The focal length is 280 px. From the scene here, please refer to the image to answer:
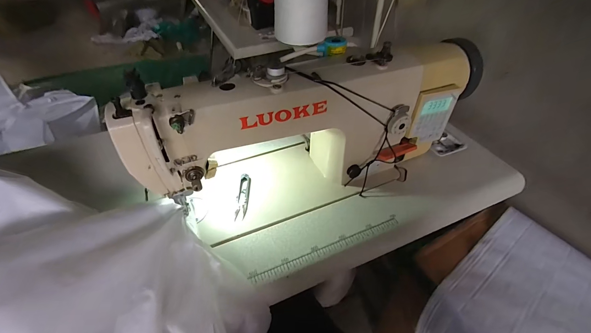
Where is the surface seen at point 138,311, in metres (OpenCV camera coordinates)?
(-0.197, 0.182, 0.349)

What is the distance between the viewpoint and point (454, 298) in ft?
1.935

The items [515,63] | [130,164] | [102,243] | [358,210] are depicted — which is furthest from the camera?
[515,63]

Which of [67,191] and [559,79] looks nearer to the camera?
[67,191]

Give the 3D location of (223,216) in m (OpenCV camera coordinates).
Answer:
(-0.128, 0.087, 0.492)

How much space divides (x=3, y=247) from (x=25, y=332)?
13.5 cm

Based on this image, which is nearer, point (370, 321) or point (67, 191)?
point (67, 191)

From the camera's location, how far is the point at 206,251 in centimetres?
41.2

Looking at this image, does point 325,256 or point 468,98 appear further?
point 468,98

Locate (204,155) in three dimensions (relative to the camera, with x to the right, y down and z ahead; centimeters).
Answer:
(-12.7, -1.5, 38.6)

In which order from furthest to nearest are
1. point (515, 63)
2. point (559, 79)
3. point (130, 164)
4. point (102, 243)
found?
point (515, 63) → point (559, 79) → point (102, 243) → point (130, 164)

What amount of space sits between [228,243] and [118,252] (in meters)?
0.150

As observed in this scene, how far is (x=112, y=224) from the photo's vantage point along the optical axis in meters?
0.418

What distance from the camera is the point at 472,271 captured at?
63.2 cm

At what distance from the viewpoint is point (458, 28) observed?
0.874 meters

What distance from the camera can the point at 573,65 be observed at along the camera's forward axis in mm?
683

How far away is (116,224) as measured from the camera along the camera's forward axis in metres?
0.419

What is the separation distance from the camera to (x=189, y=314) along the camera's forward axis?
1.191 feet

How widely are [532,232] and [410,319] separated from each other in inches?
15.27

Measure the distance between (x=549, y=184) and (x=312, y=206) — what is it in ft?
2.536

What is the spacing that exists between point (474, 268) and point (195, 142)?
66.2 cm

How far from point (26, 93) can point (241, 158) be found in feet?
4.945

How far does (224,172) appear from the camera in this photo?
556mm
